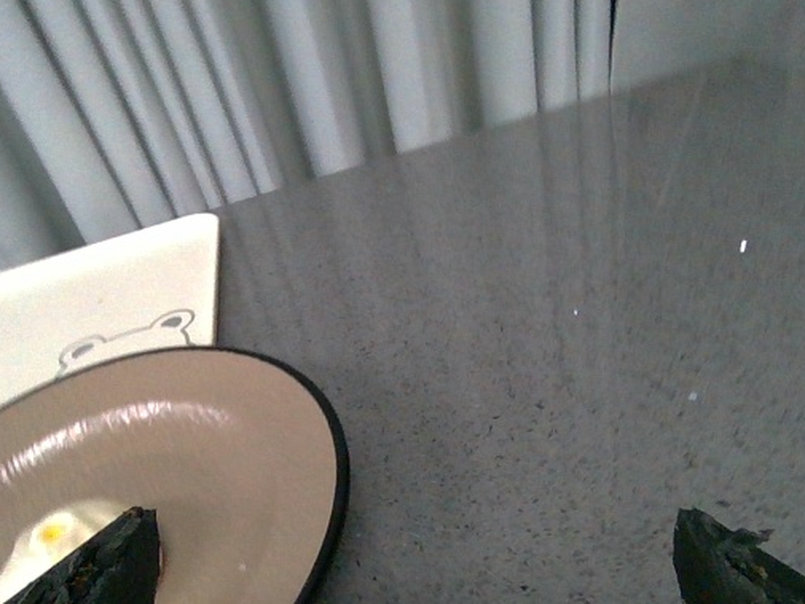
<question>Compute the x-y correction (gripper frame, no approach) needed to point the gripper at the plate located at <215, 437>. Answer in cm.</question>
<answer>left by 7.2 centimeters, down by 9.8 centimeters</answer>
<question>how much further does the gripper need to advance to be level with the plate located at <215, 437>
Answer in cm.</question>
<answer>approximately 16.6 centimeters</answer>
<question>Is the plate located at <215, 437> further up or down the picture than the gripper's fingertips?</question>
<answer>up</answer>
